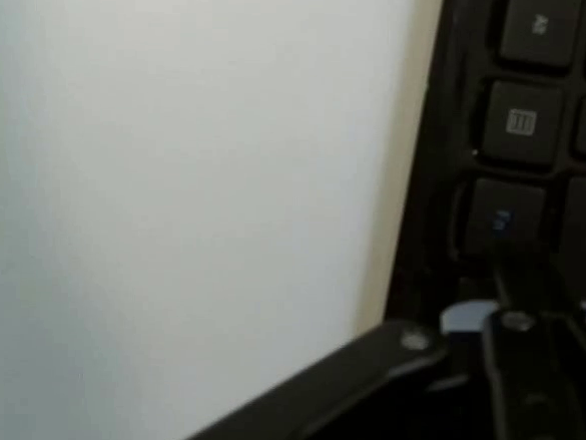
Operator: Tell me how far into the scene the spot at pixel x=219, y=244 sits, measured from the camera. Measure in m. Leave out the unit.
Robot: 0.192
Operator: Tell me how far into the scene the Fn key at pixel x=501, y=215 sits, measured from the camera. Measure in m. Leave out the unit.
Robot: 0.169
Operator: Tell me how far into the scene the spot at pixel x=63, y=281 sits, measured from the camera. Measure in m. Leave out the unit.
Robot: 0.196
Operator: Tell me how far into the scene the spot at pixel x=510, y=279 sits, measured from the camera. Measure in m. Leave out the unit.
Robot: 0.143
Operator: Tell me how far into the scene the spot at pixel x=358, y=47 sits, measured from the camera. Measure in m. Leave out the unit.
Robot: 0.190
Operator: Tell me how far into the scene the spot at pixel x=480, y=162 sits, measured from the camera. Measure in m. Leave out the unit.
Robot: 0.173
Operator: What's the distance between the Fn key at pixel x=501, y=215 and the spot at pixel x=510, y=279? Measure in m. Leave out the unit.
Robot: 0.030
